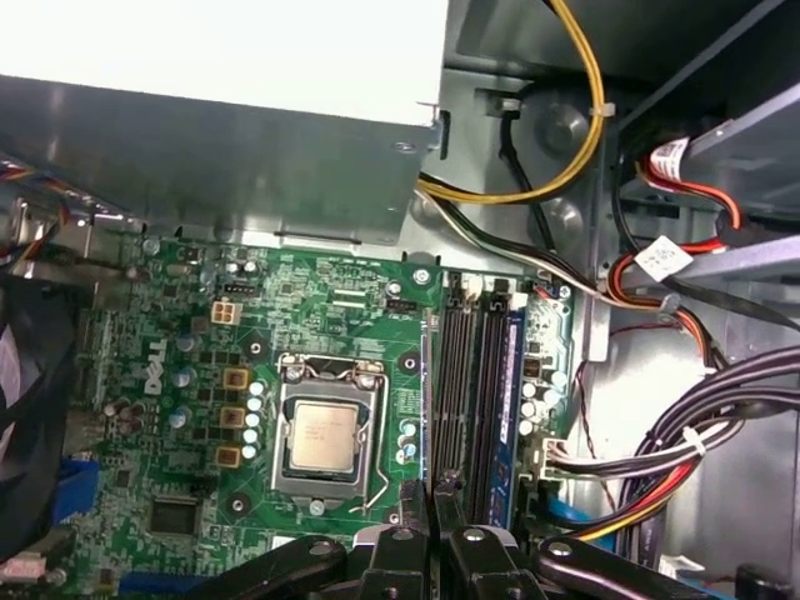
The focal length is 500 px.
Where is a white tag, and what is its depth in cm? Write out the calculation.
Location: (663, 259)
Opposite edges: (651, 244), (674, 272)
Apparent size = √((674 - 651)² + (272 - 244)²) = 36 px
Actual size ≈ 1.3 cm
Distance from the camera = focal length × actual size / apparent size = 500 × 1.3 / 36 = 18.1 cm
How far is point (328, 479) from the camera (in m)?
0.235
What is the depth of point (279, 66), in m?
0.104
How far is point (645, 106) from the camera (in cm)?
23.4
